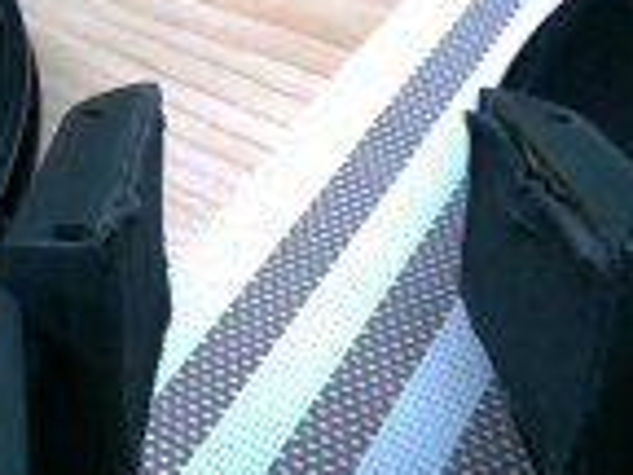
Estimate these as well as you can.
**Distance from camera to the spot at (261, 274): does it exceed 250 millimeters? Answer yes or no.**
No.

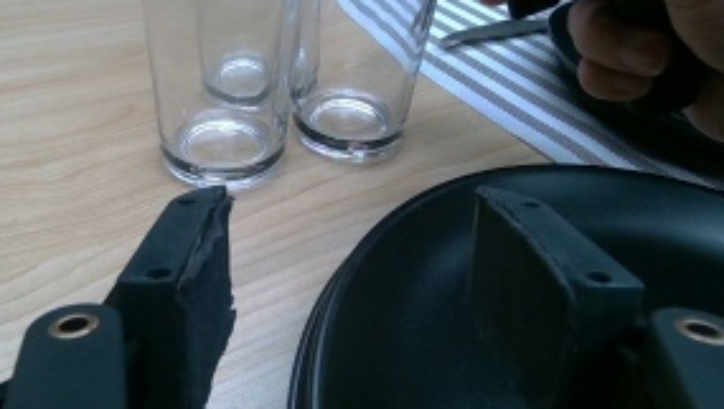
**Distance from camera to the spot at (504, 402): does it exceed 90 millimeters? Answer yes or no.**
Yes.

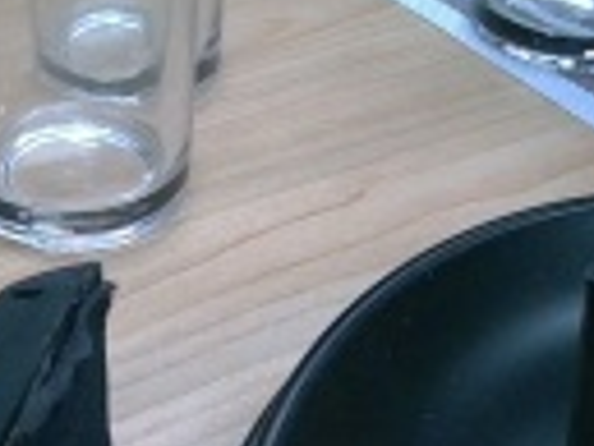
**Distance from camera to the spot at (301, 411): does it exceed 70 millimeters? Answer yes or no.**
Yes.

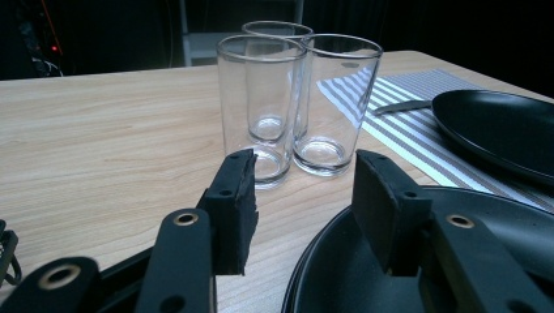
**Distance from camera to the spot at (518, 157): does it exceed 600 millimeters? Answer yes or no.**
No.

